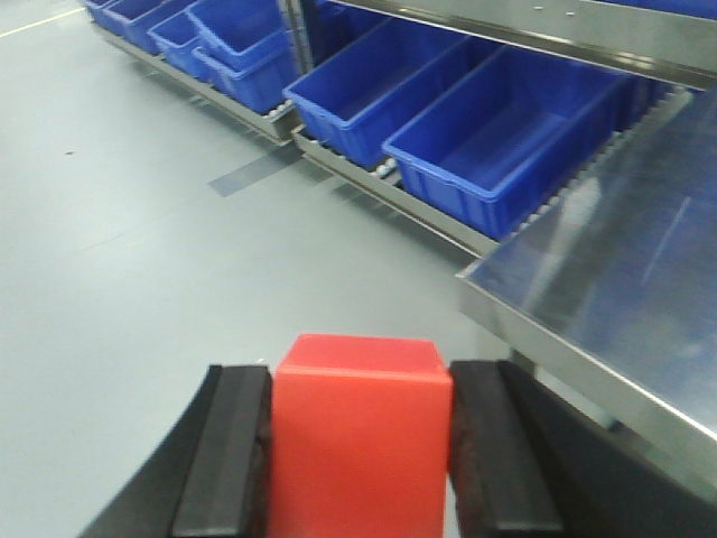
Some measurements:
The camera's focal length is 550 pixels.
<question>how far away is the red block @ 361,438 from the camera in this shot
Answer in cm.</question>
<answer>Maybe 10.7 cm.</answer>
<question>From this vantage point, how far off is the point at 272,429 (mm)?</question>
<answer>Around 106 mm.</answer>
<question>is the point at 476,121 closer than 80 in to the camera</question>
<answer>Yes</answer>
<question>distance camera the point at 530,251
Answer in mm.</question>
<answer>Around 501 mm.</answer>
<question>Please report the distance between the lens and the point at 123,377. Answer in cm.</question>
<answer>About 134.4 cm.</answer>
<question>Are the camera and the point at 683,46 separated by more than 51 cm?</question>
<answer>Yes</answer>
